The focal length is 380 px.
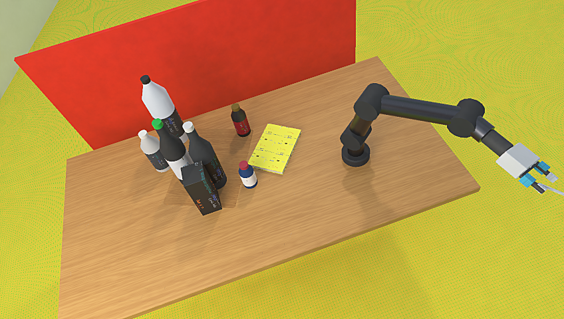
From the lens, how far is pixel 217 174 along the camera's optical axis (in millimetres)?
1274

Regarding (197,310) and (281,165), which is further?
(197,310)

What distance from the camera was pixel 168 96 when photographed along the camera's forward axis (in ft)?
4.390

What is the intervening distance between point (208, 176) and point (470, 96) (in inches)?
83.51

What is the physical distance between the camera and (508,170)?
95.1cm

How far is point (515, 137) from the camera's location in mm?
2357

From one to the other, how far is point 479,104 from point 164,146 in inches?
36.44

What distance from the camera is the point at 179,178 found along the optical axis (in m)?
1.325

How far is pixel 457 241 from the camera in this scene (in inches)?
79.77

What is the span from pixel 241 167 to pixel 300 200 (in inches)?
8.78

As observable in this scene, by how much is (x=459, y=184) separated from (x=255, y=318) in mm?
1257

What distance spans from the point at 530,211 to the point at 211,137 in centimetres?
176.5

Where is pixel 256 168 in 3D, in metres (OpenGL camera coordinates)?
(-0.092, -0.032, -1.361)

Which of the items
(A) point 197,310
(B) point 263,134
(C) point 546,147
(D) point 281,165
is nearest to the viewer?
(D) point 281,165

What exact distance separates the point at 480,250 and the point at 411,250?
1.140 feet

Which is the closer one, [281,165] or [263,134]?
[281,165]

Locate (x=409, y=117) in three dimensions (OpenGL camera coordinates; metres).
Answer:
(0.354, 0.116, -1.056)

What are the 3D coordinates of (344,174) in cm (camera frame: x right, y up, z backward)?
(21.4, -5.1, -129.2)

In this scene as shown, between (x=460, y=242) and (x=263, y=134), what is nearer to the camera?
(x=263, y=134)

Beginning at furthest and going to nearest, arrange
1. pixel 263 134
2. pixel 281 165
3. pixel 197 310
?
pixel 197 310
pixel 263 134
pixel 281 165

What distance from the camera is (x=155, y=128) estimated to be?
1.144 meters

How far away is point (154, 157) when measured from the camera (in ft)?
4.412

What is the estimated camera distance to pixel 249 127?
1455 millimetres
